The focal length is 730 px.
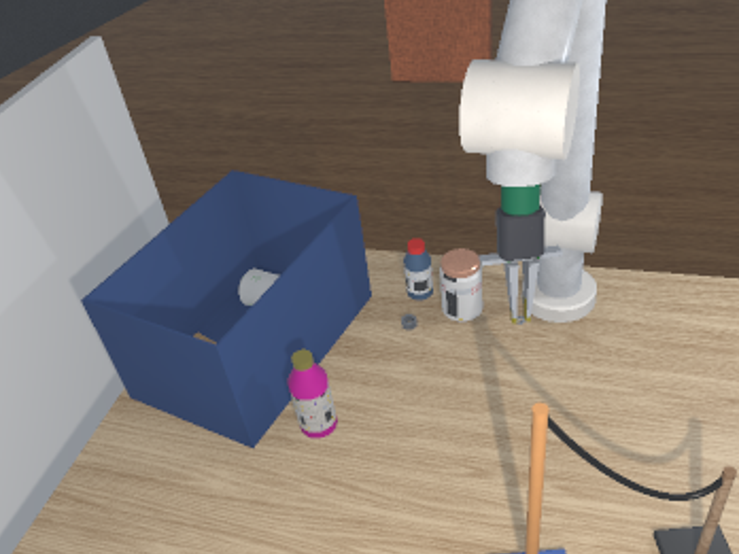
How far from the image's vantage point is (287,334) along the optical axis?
111.8cm

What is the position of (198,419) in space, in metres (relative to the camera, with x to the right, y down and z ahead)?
(-0.270, 0.224, 1.136)

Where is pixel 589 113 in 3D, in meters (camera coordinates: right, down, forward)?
(0.295, -0.219, 1.000)

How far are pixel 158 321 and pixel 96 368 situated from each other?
0.243 m

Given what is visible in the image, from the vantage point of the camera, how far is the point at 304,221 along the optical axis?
1308mm

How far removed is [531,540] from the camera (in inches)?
32.59

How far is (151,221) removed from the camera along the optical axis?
152.4 centimetres

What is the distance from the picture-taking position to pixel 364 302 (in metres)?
1.326

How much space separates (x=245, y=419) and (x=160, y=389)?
0.543 feet

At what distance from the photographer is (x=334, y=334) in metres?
1.253

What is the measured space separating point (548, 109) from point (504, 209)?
13.2cm

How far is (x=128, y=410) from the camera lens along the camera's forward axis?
1196mm

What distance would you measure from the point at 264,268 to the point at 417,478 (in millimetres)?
586

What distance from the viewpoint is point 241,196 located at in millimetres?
1351

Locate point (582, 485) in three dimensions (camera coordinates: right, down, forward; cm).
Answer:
(29.1, 28.5, 99.2)

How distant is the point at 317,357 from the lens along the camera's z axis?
1219 mm
